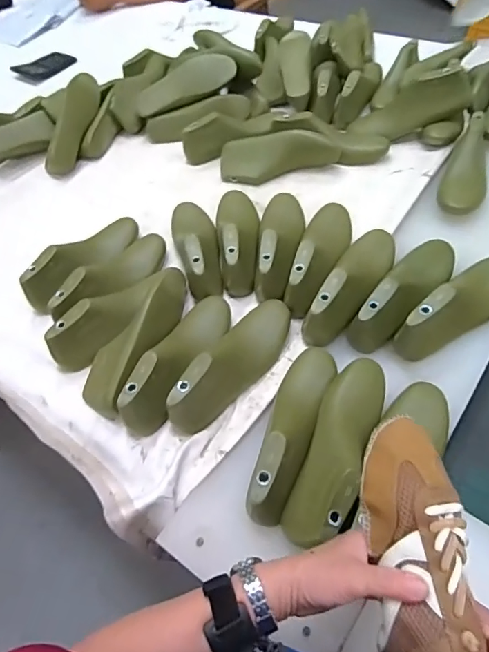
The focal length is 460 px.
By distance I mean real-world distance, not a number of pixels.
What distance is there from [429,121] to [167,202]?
584 mm

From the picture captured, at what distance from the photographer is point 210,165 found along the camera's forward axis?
102.6 centimetres

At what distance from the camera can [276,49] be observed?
1.123 metres

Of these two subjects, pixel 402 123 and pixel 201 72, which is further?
pixel 201 72

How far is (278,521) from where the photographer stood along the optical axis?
0.546 m

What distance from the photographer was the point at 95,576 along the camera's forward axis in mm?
1373

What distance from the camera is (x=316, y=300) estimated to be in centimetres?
66.3

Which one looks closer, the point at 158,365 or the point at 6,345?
the point at 158,365

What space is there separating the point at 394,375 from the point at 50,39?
1664mm

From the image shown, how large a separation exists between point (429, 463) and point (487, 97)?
92.6 centimetres

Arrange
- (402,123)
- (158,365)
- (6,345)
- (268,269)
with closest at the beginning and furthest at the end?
1. (158,365)
2. (268,269)
3. (6,345)
4. (402,123)

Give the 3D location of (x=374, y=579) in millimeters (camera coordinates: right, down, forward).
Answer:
(96, 188, 339)

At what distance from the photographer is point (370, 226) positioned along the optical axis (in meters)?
0.844

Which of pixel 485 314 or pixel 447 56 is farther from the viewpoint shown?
pixel 447 56

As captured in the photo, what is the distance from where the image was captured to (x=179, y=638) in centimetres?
33.8

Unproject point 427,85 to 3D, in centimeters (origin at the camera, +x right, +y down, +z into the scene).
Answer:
(36.7, -48.2, 91.6)

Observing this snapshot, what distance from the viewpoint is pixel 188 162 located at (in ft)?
3.444

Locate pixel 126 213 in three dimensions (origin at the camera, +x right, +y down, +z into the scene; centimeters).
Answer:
(-25.4, -24.0, 97.8)

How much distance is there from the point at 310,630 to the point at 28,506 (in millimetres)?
1228

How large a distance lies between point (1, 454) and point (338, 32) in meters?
1.630

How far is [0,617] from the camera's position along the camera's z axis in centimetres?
130.5

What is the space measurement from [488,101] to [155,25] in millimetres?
1094

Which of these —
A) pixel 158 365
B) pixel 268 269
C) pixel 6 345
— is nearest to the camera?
pixel 158 365
